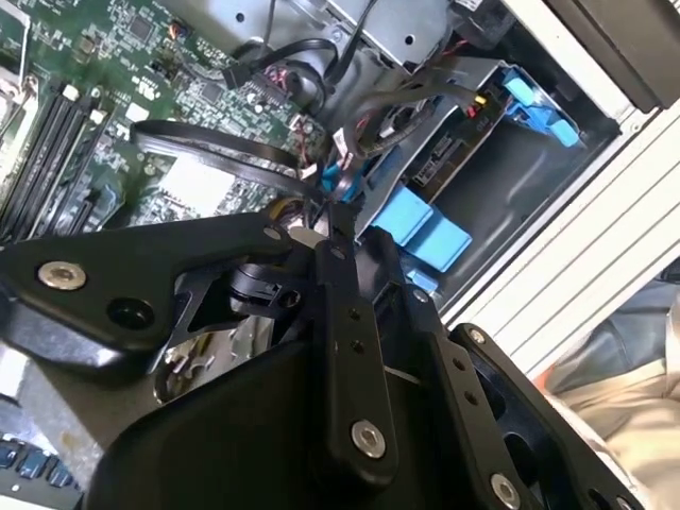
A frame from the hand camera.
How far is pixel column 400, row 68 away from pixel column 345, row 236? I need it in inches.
about 6 inches
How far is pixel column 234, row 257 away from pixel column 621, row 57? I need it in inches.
about 8 inches
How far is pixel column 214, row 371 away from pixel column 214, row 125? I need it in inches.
about 7 inches
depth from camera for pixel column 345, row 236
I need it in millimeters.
about 132 millimeters
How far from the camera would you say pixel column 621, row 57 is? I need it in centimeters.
about 18 centimeters
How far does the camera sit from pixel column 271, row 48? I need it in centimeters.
about 31 centimeters
